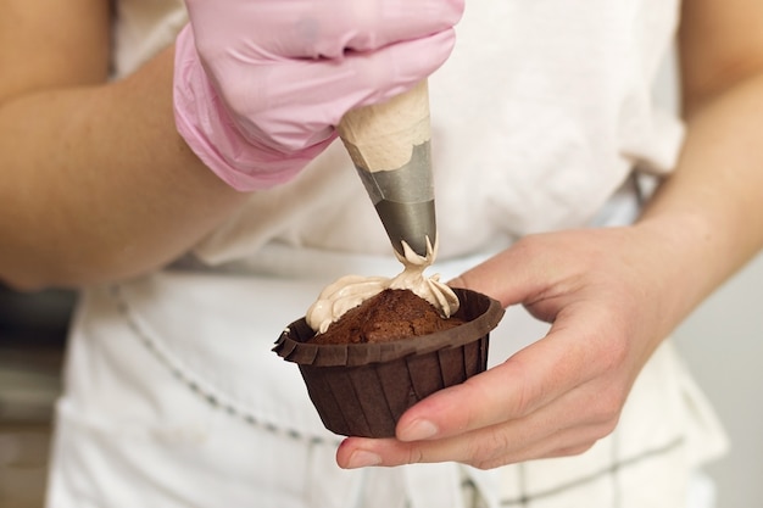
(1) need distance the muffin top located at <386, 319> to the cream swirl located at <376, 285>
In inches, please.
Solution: 1.3
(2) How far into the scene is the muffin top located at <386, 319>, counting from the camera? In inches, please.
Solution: 15.9
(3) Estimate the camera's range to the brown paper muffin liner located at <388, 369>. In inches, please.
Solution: 15.0
